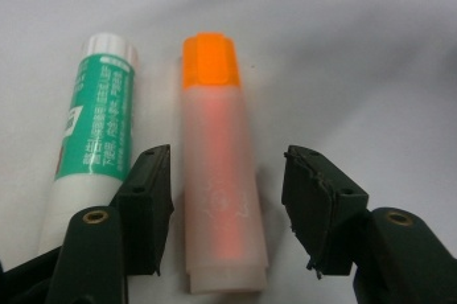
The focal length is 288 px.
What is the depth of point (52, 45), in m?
0.156
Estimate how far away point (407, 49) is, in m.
0.170
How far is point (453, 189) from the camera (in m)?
0.122
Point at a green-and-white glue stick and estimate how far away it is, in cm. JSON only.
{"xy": [98, 119], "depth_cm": 10.0}
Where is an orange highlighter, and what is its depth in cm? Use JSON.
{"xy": [222, 179], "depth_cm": 10.0}
